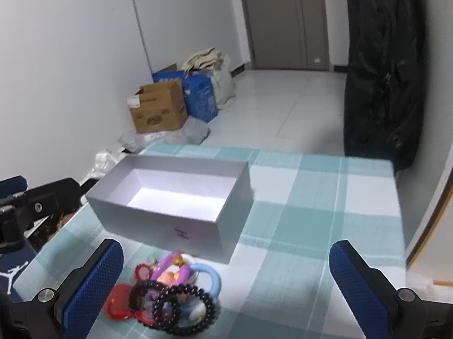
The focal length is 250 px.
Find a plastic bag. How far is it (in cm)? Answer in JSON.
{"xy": [195, 131], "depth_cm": 130.6}
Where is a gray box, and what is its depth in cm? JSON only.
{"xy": [191, 205], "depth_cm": 32.3}
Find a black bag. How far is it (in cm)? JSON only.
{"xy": [386, 72], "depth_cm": 33.9}
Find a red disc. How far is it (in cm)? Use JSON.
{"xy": [117, 305], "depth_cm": 20.3}
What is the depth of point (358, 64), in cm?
38.1
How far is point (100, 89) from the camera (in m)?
1.098
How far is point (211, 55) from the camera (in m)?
1.444
